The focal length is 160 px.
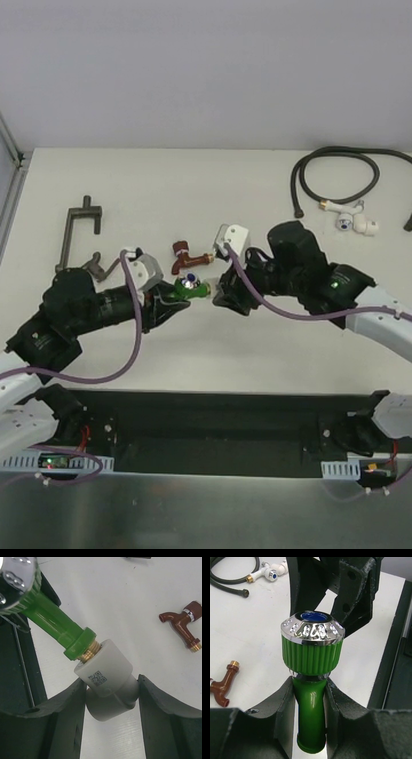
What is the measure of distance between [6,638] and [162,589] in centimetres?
36.3

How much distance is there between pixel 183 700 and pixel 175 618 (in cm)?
16.9

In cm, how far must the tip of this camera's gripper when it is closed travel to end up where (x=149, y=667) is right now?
20.6

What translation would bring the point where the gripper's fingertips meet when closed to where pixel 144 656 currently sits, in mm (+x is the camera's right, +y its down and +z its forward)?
(80, -23, 190)

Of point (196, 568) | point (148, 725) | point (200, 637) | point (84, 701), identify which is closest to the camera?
point (148, 725)

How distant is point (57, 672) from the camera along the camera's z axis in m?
0.348

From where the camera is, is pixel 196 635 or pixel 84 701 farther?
pixel 196 635

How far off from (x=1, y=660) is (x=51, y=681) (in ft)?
0.380

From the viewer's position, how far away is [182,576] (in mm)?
367

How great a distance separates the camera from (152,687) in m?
0.110

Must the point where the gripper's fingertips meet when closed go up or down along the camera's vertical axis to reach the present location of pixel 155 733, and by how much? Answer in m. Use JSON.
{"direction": "down", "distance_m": 0.020}

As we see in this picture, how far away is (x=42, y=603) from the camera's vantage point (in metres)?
0.108

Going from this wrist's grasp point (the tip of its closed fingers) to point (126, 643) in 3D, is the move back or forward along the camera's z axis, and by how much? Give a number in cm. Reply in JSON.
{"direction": "forward", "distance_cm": 19.9}

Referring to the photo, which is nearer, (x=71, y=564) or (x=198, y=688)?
(x=198, y=688)

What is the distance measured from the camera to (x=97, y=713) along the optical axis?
131 mm

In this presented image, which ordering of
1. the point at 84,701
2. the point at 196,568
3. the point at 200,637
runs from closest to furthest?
the point at 84,701
the point at 200,637
the point at 196,568

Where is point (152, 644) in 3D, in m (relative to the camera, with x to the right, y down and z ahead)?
(0.111, -0.029, 0.342)

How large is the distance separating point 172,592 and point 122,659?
12.68 inches

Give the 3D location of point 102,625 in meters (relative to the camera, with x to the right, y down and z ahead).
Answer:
(0.003, -0.072, 0.360)

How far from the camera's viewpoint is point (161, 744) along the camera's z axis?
73mm

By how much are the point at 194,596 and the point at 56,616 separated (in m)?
0.361

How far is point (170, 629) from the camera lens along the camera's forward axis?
0.345 m

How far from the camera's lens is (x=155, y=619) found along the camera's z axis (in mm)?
352

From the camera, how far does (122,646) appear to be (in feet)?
1.139

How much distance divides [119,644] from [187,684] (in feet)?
0.529

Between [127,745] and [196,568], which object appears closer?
[127,745]

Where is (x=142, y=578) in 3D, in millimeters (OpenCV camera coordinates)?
(97, -184, 374)
